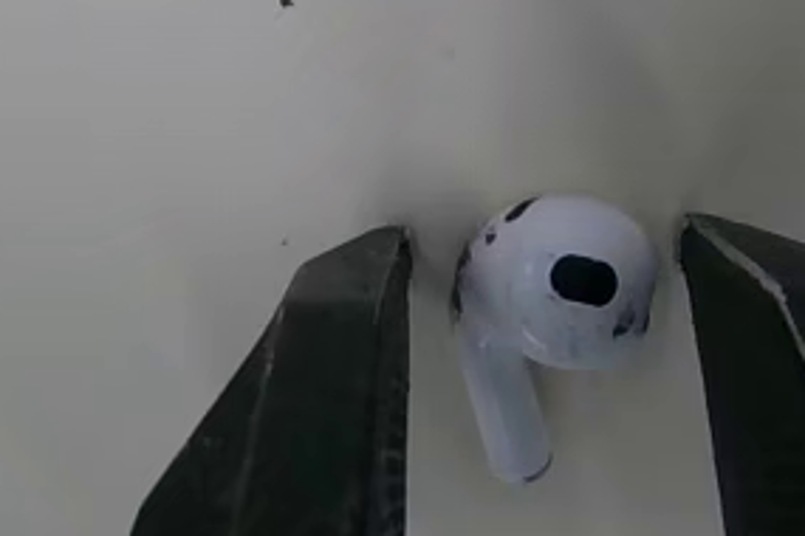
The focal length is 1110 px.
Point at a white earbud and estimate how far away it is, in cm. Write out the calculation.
Position in the image: (557, 277)
Edges: (473, 406), (612, 210)
Span in the image = √((612 - 473)² + (406 - 210)²) = 240 px
True span ≈ 2.4 cm
Distance from the camera = focal length × true span / span in the image = 1110 × 2.4 / 240 = 11.1 cm
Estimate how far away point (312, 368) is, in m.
0.074
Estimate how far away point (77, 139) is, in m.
0.101
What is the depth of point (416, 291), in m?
0.107
